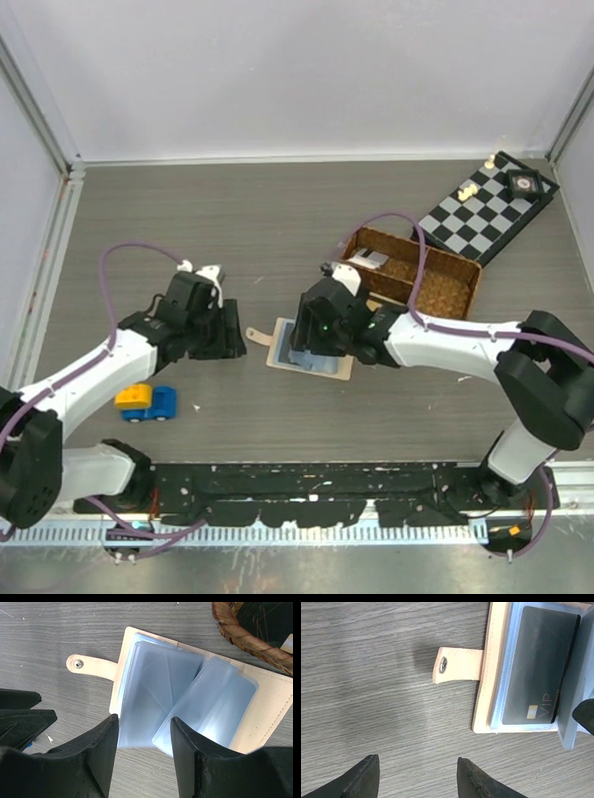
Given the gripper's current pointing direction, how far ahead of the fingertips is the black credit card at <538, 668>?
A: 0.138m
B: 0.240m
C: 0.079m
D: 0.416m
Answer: C: 0.079m
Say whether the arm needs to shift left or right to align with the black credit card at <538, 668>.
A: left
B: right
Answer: B: right
